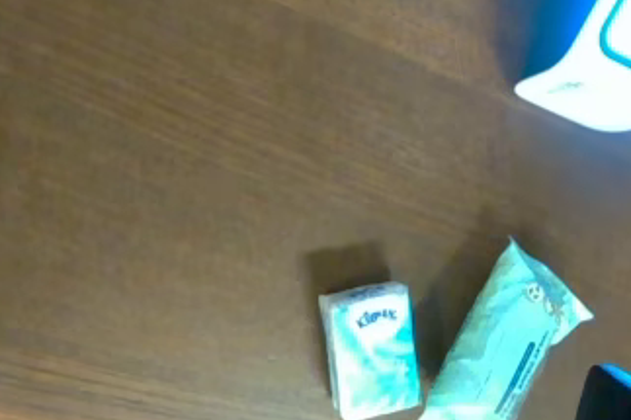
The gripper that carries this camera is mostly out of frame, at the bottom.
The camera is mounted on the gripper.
Report fingertip-to-teal packet seen at 526,315 range. Report lengths in m. Digits only.
0.349
